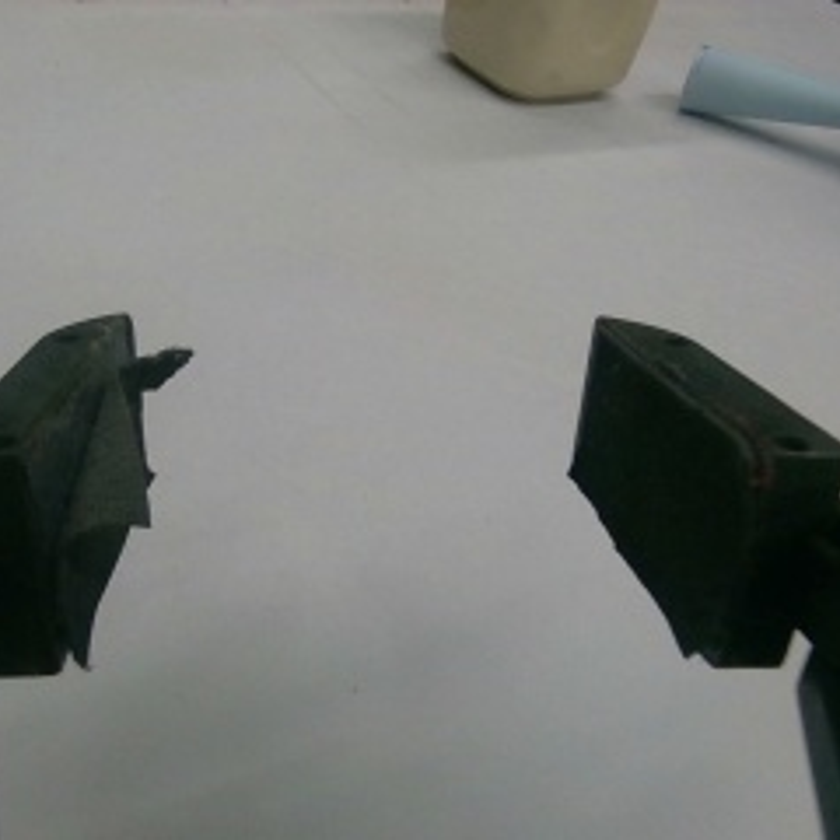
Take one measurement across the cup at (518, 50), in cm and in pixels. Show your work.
Physical size ≈ 9.4 cm
Endpoints: (446, 50), (638, 50)
Size in pixels = 638 − 446 = 192 px
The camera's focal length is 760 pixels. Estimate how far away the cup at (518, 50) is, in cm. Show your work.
Distance = focal length × physical size / size in pixels = 760 × 9.4 / 192 = 37.2 cm
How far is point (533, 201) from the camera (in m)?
0.301
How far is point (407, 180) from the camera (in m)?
0.299
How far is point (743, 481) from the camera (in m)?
0.076
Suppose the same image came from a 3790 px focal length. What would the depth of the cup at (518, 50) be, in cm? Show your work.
Distance = focal length × physical size / size in pixels = 3790 × 9.4 / 192 = 185.6 cm
